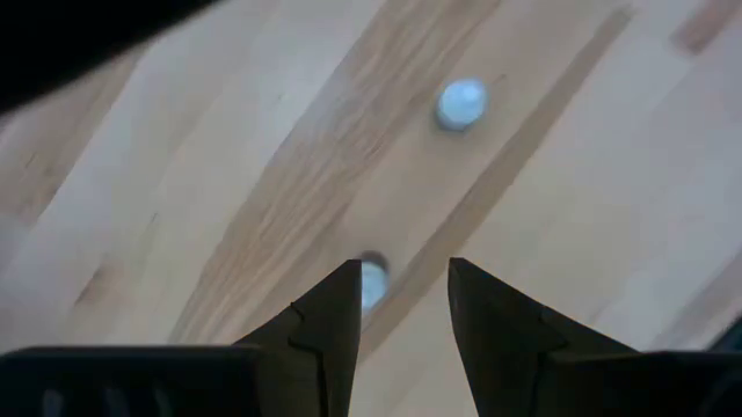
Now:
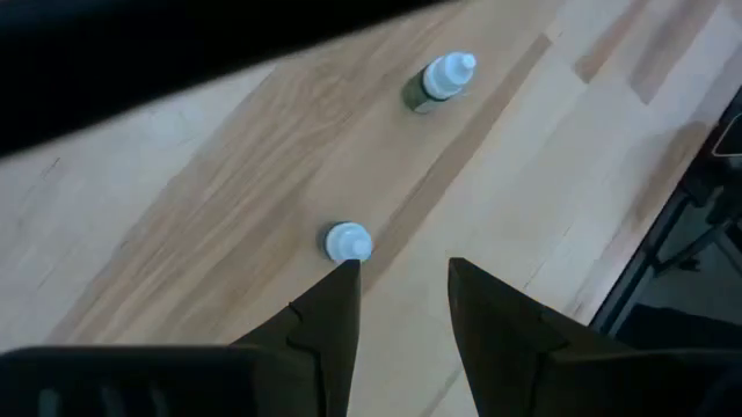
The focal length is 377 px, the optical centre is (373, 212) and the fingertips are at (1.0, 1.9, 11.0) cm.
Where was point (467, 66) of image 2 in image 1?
[470, 99]
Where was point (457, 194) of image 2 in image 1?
[502, 215]
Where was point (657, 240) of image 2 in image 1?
out of view
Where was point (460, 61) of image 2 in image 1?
[461, 95]
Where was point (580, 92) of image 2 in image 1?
[681, 66]
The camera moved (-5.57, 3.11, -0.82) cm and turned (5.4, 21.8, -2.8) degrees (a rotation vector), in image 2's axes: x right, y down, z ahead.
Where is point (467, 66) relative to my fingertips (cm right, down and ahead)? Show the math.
Same point in image 1: (470, 99)
Lens distortion: small
Corrected for the turn = (470, 99) rotated by (-5.4, -21.8, 2.8) degrees = (328, 141)
Shift in x = 328 - 467 = -139 px
Pixels from centre = 328 - 373 = -45 px
Depth = (focal length * move right - pixels from centre * move ahead) / shift = (377 * (-5.57) - (-45) * (-0.82)) / (-139) = (-2099.89 - 36.9) / (-139) = -2136.79 / (-139) = 15.4 cm
Right of the camera = (x - centre x) * depth / focal length = (467 - 373) * 15.4 / 377 = 3.8 cm
Down from the camera = (y - centre y) * depth / focal length = (66 - 212) * 15.4 / 377 = -6.0 cm
From the fingertips = (right, down, depth) - fingertips = (3.8, -6.0, 15.4) - (1.0, 1.9, 11.0) = (2.8, -7.9, 4.4) cm
Between the fingers? no
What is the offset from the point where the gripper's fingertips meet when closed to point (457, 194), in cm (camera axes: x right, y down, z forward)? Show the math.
Same point in image 1: (502, 215)
Lens distortion: small
Corrected for the turn = (502, 215) rotated by (-5.4, -21.8, 2.8) degrees = (353, 253)
Shift in x = 353 - 457 = -104 px
Pixels from centre = 353 - 373 = -20 px
Depth = (focal length * move right - pixels from centre * move ahead) / shift = (377 * (-5.57) - (-20) * (-0.82)) / (-104) = (-2099.89 - 16.4) / (-104) = -2116.29 / (-104) = 20.3 cm
Right of the camera = (x - centre x) * depth / focal length = (457 - 373) * 20.3 / 377 = 4.5 cm
Down from the camera = (y - centre y) * depth / focal length = (194 - 212) * 20.3 / 377 = -1.0 cm
From the fingertips = (right, down, depth) - fingertips = (4.5, -1.0, 20.3) - (1.0, 1.9, 11.0) = (3.5, -2.9, 9.3) cm
Between the fingers? no
